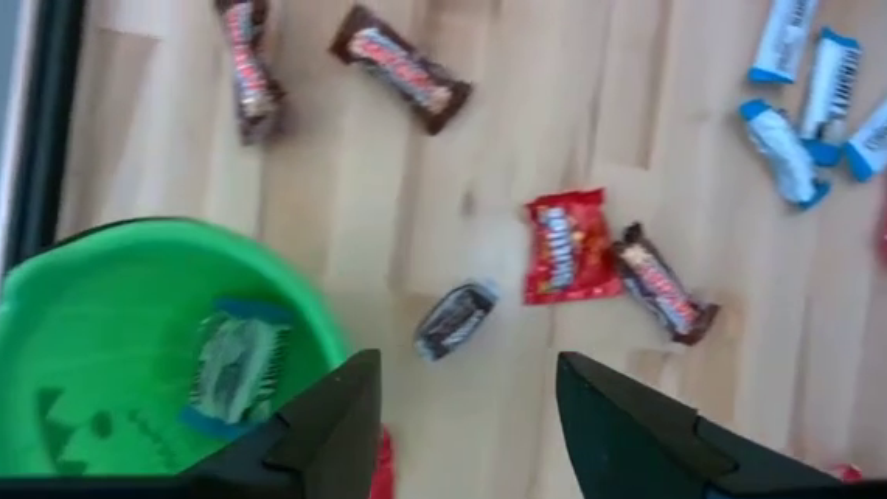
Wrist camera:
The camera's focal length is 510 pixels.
Operator: Rotating the picture 90 degrees counterclockwise, which would sit farther right, the dark brown candy bar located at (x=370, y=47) or the red packet located at (x=570, y=274)?
Robot: the red packet
Operator: Which side of the photo, top or bottom, should a crop start from so that the dark brown candy bar disappears before the red packet located at (x=570, y=274)?
Robot: top
Operator: If you stood in front of the camera facing into its lens, which hand would be on the side of the green bucket located at (x=87, y=350): left or right?
Robot: right
Operator: If the image is given a quarter turn counterclockwise, would the red packet located at (x=570, y=274) end up below or above the dark brown candy bar?
Robot: above
Operator: If the camera were rotated 180 degrees about its viewing axis, would the red packet located at (x=570, y=274) appear to the right of the gripper?
Robot: no
